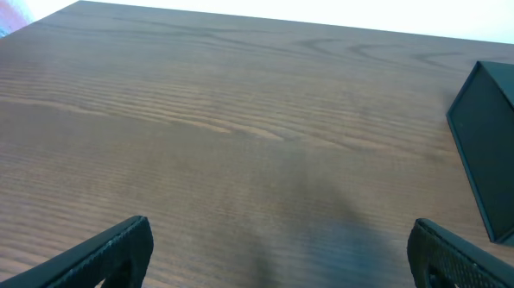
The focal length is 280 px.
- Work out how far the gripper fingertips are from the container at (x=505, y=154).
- approx 9.8 in
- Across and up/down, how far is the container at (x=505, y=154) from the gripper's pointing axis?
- right 7.9 in, down 2.0 in
